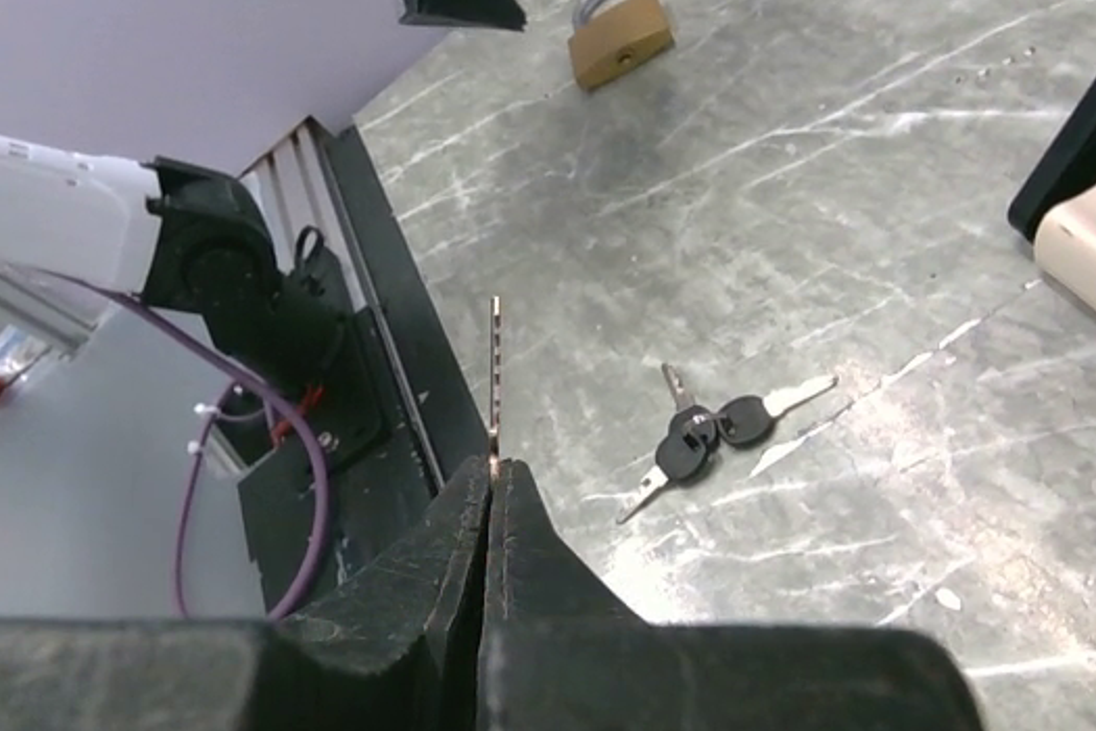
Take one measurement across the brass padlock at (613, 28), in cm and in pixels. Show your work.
Actual size ~ 6.5 cm
Opposite edges: (570, 50), (660, 5)
Size in pixels = sqrt((660 - 570)**2 + (50 - 5)**2) = 101 px
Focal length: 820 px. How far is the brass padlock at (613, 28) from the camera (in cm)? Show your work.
Depth = focal length * actual size / size in pixels = 820 * 6.5 / 101 = 52.8 cm
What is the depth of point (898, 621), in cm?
29.2
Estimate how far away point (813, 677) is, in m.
0.032
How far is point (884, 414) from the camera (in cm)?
33.3
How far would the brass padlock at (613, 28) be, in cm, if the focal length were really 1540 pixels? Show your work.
Depth = focal length * actual size / size in pixels = 1540 * 6.5 / 101 = 99.1 cm
